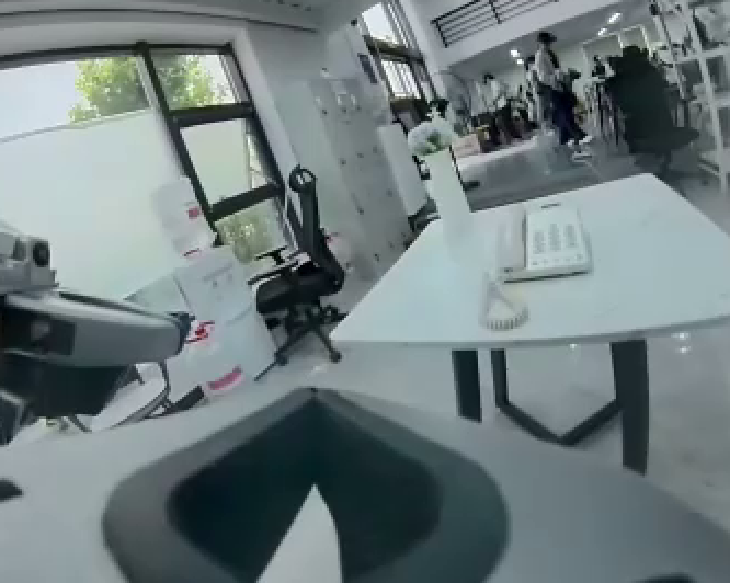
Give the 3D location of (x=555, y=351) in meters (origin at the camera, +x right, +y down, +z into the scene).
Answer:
(0.829, 0.281, 1.385)

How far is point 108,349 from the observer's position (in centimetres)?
14.1

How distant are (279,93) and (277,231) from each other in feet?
4.30

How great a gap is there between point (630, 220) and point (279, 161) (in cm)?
292.6

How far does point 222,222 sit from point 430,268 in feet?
7.56

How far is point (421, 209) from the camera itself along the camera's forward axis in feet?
12.07

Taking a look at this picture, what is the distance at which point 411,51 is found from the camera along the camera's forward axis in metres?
4.47

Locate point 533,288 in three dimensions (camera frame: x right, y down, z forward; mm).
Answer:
(286, 1, 543)

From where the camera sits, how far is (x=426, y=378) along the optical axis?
1.60m

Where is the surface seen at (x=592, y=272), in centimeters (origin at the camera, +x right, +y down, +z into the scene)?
(37.9, -1.9, 50.6)

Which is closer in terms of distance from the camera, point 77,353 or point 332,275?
point 77,353

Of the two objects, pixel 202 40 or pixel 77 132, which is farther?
pixel 202 40

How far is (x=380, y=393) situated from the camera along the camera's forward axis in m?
1.61

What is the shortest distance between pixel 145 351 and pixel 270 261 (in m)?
2.30

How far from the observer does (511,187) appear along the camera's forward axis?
317.6cm

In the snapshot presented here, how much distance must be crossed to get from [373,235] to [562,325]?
8.436 feet

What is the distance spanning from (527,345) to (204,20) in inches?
124.40

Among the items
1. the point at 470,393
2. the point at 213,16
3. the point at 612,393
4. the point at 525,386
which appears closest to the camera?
the point at 470,393

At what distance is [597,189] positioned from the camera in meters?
0.83

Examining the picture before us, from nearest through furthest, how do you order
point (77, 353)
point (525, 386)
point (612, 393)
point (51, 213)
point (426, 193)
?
point (77, 353)
point (612, 393)
point (525, 386)
point (51, 213)
point (426, 193)

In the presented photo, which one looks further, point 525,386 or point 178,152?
point 178,152

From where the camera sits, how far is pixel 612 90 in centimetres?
227.8

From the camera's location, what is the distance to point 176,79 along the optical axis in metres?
2.14
